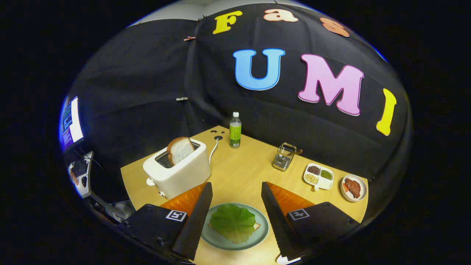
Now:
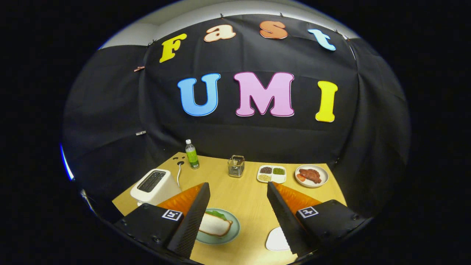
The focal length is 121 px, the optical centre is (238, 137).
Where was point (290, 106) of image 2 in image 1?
[357, 105]
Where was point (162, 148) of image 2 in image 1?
[201, 118]
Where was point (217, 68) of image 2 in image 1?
[281, 46]
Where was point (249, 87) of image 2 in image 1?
[317, 71]
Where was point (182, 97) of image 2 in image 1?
[237, 67]
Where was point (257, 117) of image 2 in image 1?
[321, 106]
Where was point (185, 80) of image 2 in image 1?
[243, 50]
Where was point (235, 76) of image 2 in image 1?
[303, 56]
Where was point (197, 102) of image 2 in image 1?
[254, 75]
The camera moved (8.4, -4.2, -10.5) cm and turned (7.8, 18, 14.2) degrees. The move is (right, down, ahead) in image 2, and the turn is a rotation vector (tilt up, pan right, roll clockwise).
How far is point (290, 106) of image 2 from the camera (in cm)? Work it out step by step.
In image 1: (357, 105)
Lens distortion: too large to triangulate
Estimated depth ≈ 64.0 cm
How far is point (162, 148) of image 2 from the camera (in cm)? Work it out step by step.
In image 1: (201, 118)
Lens distortion: too large to triangulate
Estimated depth ≈ 101.1 cm
